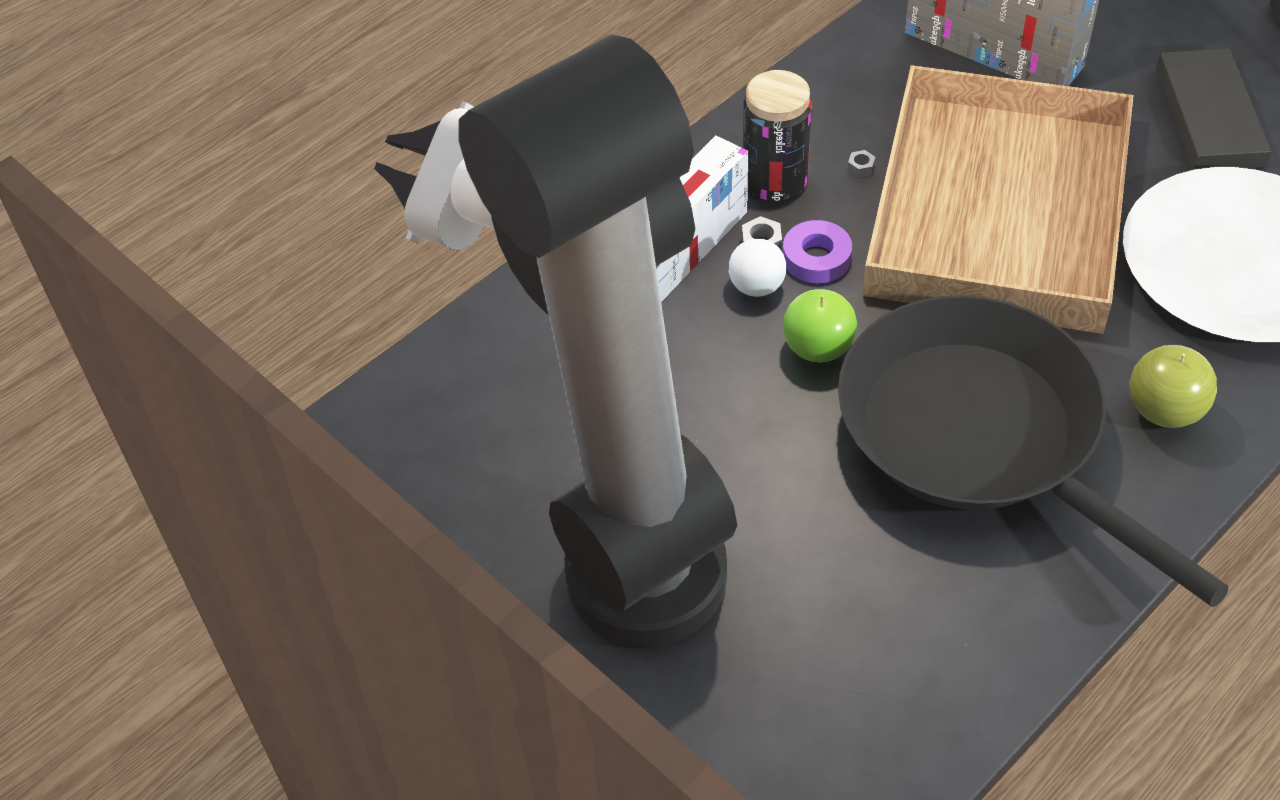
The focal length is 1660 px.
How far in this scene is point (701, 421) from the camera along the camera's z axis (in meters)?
1.559

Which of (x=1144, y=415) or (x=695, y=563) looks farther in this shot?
(x=1144, y=415)

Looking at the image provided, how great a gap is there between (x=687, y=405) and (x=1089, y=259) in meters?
0.439

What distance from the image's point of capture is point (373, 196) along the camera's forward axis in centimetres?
277.3

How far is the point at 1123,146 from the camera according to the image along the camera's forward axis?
5.589 feet

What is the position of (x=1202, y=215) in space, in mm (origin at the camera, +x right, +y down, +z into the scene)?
(571, -187, 1690)

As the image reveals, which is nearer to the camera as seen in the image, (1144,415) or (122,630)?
(1144,415)

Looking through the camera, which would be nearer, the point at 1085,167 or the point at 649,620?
the point at 649,620

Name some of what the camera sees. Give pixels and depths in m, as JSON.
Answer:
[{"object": "box", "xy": [1212, 109], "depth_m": 1.759}, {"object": "tray", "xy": [1003, 196], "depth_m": 1.720}]

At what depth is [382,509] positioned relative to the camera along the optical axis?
987 mm

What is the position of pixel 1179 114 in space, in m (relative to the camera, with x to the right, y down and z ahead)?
(0.573, -0.303, 1.767)

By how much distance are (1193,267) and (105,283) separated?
3.447ft

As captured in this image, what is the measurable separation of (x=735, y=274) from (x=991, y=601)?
0.410 m

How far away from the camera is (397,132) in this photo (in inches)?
112.88

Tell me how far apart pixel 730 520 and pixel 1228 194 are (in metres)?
0.694

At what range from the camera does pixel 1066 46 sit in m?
1.763

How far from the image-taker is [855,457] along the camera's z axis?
1.527 meters

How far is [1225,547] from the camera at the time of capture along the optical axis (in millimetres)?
2288
